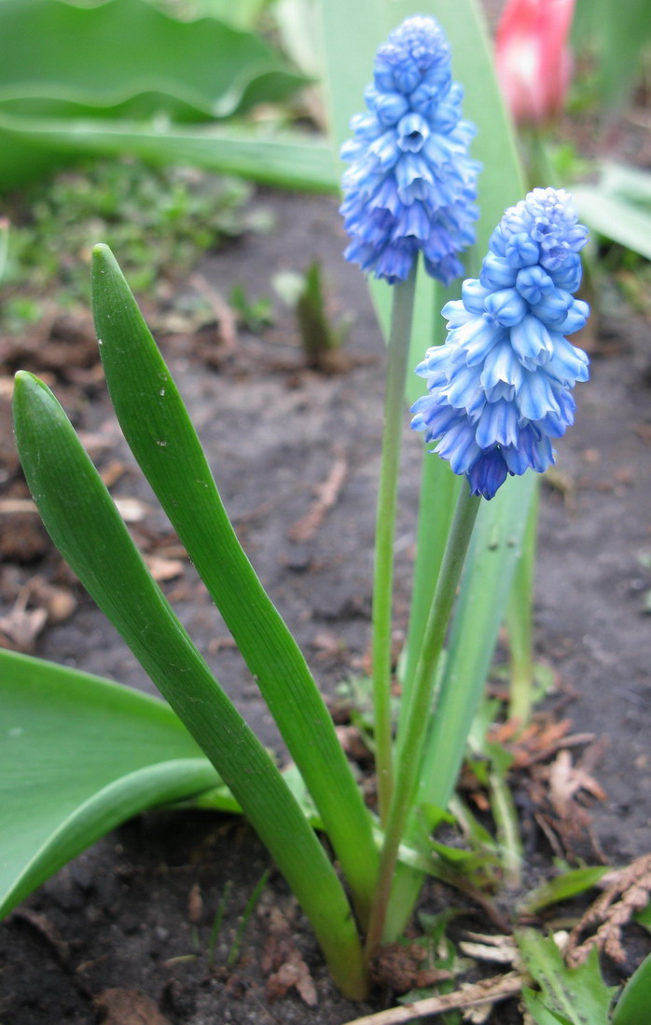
Tell me: the thick green stem located at (x=389, y=531) or the long narrow green leaf located at (x=226, y=564), which is nearer the camera?
Answer:
The long narrow green leaf
Looking at this picture, how long is the pseudomuscari azureum specimen located at (x=509, y=348)?
Answer:
3.7 centimetres
Say how far the thick green stem located at (x=389, y=531) is from the pseudomuscari azureum specimen located at (x=509, y=348).
Answer:
5.9 centimetres
What is the maximum extent of the long narrow green leaf located at (x=226, y=564)?
Answer:
9.5 centimetres
Say the depth of the pseudomuscari azureum specimen located at (x=509, y=348).
Answer:
16.3 centimetres
What would a ruler say the thick green stem located at (x=389, y=531) is, lengthwise?
Answer:
8.6 centimetres
